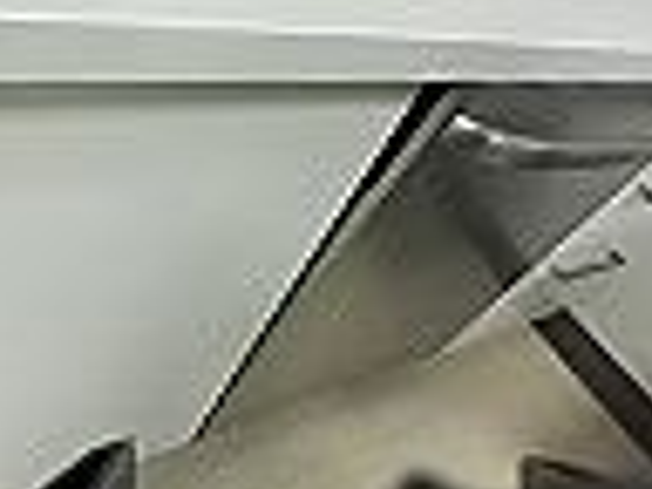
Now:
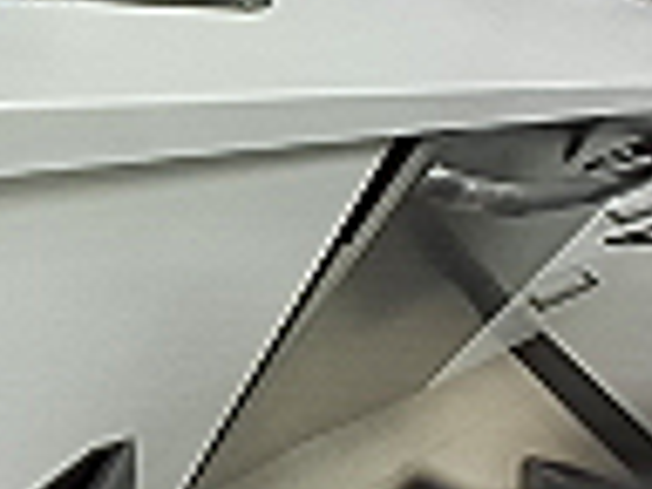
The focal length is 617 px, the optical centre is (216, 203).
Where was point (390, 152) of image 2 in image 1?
[417, 100]
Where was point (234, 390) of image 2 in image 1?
[254, 327]
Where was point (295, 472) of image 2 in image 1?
[309, 418]
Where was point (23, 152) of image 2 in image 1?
[91, 64]
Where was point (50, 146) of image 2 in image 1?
[113, 60]
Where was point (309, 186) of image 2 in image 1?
[339, 128]
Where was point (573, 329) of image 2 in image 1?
[597, 306]
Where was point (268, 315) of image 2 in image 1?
[293, 254]
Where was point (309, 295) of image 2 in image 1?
[333, 238]
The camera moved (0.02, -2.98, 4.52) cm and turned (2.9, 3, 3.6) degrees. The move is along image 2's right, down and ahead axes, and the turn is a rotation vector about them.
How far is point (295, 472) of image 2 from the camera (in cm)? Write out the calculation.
In image 1: (309, 418)
Lens distortion: small
Corrected for the turn = (309, 418) rotated by (-2.9, -3, -3.6) degrees = (292, 447)
Shift in y = 447 - 472 = -25 px
Pixels from centre = 447 - 203 = 244 px
Depth = (focal length * move down - pixels from centre * move ahead) / shift = (617 * (-2.98) - 244 * 4.52) / (-25) = (-1838.66 - 1102.88) / (-25) = -2941.54 / (-25) = 117.7 cm
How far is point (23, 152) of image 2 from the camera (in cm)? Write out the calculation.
In image 1: (91, 64)
Lens distortion: small
Corrected for the turn = (91, 64) rotated by (-2.9, -3, -3.6) degrees = (51, 104)
Shift in y = 104 - 152 = -48 px
Pixels from centre = 104 - 203 = -99 px
Depth = (focal length * move down - pixels from centre * move ahead) / shift = (617 * (-2.98) - (-99) * 4.52) / (-48) = (-1838.66 - (-447.48)) / (-48) = -1391.18 / (-48) = 29.0 cm
